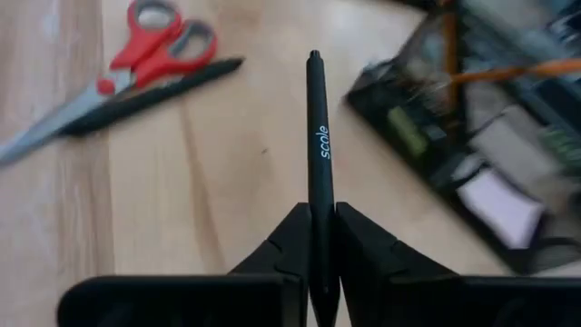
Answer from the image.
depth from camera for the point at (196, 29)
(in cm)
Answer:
24.8
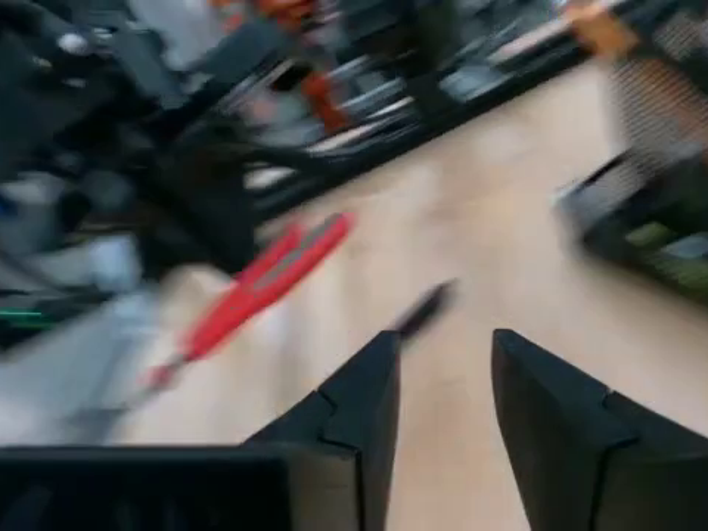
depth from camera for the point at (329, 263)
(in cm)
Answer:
41.3
